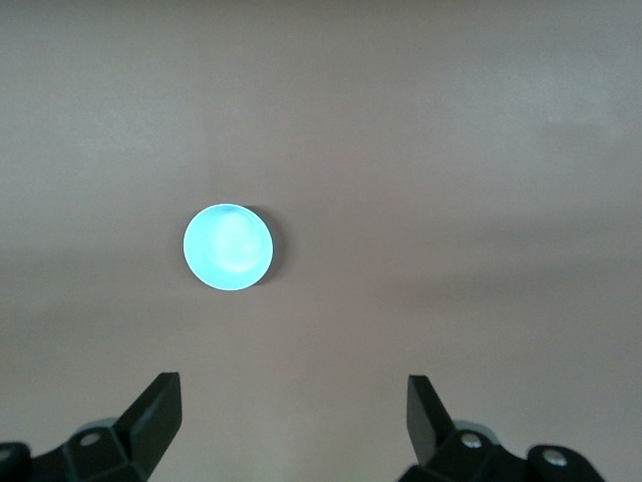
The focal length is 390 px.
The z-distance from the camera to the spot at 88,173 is 0.545 m.
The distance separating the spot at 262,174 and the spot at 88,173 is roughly 0.247 m.
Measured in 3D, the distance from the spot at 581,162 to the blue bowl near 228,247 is 0.511 m.
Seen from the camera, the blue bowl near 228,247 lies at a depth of 0.562 m.
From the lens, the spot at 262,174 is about 0.543 m away.
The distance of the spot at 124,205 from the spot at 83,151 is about 0.092 m.
